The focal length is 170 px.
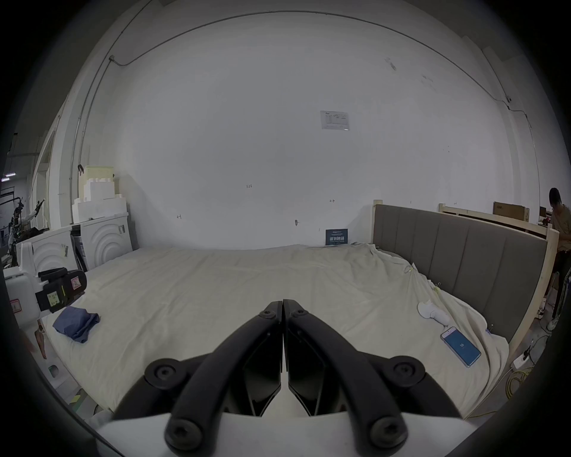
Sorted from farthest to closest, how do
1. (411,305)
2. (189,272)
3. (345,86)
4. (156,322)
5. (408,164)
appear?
(408,164) → (345,86) → (189,272) → (411,305) → (156,322)

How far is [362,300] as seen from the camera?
520 mm

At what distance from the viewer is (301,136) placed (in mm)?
1143

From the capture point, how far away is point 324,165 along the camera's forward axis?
3.879 ft

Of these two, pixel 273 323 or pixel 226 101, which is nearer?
pixel 273 323

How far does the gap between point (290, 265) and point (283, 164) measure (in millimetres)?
735

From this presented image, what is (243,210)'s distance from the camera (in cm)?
125.2

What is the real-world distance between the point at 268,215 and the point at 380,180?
3.092ft

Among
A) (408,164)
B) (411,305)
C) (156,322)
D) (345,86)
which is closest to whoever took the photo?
(156,322)

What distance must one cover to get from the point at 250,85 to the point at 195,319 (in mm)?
1596

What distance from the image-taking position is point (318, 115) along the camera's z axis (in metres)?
1.104

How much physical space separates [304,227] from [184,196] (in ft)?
3.340

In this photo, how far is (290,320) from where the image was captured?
78 mm

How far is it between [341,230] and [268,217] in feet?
1.876

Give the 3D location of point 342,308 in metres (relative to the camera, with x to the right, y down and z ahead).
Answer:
(0.187, 0.265, 0.501)

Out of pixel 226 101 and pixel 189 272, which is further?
pixel 226 101

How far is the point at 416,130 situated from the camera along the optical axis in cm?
108.1

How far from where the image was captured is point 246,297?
1.977 feet

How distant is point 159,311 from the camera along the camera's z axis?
45.1 centimetres

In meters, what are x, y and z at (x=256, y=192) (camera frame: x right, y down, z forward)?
(-0.216, -0.273, 1.226)

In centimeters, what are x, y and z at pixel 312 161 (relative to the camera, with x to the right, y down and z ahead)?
(19.7, -50.2, 117.8)

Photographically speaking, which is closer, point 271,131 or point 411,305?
point 411,305

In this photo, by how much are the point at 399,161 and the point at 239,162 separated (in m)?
1.316
